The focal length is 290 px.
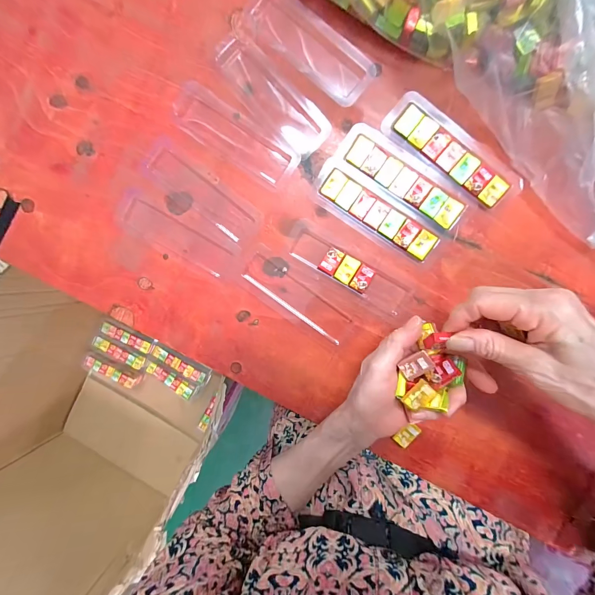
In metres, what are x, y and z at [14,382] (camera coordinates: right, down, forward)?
(-0.538, 0.162, 0.556)

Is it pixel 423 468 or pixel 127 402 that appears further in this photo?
pixel 127 402

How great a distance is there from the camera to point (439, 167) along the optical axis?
27.5cm

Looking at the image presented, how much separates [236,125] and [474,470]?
425 millimetres

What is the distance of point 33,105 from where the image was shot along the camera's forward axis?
321 millimetres

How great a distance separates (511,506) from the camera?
29.3cm

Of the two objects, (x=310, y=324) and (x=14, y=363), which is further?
(x=14, y=363)

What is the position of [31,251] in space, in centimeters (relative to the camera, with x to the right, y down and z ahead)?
(-30.0, -5.2, 33.0)

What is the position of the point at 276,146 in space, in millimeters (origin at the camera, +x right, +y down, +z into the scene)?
(-21, -152, 293)

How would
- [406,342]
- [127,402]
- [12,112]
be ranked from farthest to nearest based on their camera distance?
[127,402]
[12,112]
[406,342]

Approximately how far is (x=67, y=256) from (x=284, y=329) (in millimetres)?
258

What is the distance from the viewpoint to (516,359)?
0.19 m

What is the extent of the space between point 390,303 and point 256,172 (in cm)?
19.0

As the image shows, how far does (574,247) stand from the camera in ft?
0.89

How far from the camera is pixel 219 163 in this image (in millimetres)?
301

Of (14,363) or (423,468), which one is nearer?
(423,468)

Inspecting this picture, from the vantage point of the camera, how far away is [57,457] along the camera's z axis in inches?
26.03

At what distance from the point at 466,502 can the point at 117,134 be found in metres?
0.52

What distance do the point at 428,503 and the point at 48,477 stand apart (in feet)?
2.51

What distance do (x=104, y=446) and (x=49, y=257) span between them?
66.7 cm

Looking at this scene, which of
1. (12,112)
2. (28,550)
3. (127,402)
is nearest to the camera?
(12,112)

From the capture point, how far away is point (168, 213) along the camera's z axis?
310 millimetres

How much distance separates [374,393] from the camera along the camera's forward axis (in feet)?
0.79
